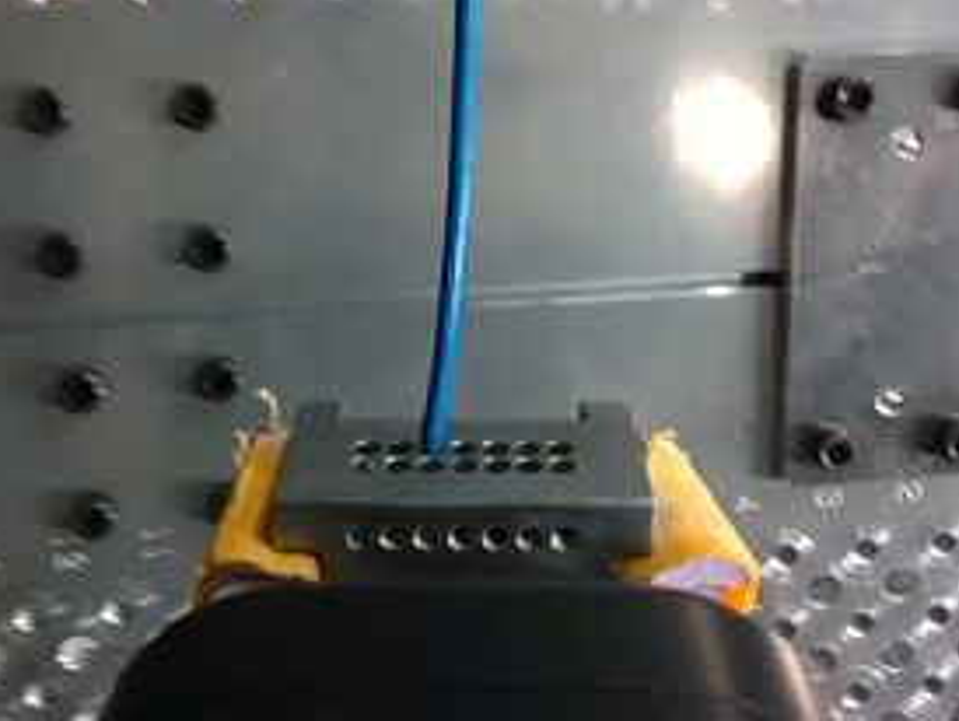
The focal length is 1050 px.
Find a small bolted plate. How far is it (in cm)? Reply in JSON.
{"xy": [901, 155], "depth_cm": 23.3}
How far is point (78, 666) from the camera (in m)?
0.249
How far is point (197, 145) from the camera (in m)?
0.225
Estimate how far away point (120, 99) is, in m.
0.222
